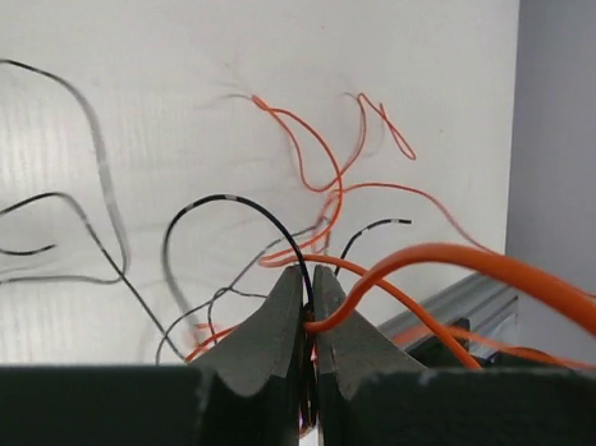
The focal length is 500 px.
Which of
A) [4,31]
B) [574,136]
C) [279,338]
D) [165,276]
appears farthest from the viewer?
[574,136]

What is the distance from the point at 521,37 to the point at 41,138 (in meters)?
0.71

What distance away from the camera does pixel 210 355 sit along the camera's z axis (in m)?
0.08

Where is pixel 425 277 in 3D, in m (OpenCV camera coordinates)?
(0.139, 0.060, 0.545)

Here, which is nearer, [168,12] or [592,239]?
[168,12]

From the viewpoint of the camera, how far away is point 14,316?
23.4 centimetres

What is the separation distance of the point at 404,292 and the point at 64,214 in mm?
361

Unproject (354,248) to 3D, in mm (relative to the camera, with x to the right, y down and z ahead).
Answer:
(50, 22, 435)

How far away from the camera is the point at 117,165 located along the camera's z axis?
26.3 cm

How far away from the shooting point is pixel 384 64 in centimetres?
43.7

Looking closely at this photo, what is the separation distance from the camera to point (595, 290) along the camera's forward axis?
71.3 centimetres

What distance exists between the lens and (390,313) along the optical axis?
0.49m

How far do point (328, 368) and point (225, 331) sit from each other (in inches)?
10.56

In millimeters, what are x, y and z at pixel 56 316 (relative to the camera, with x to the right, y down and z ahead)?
(-118, 46, 249)

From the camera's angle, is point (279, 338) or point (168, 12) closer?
point (279, 338)

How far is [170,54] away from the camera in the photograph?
27.9cm

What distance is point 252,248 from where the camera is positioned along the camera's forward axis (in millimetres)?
343

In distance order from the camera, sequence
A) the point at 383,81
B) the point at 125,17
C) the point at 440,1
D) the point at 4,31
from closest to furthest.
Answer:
1. the point at 4,31
2. the point at 125,17
3. the point at 383,81
4. the point at 440,1

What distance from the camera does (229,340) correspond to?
9.0cm

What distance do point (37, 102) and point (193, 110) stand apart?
87 millimetres

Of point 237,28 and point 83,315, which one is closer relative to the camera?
point 83,315

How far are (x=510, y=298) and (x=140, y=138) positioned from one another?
0.66 meters
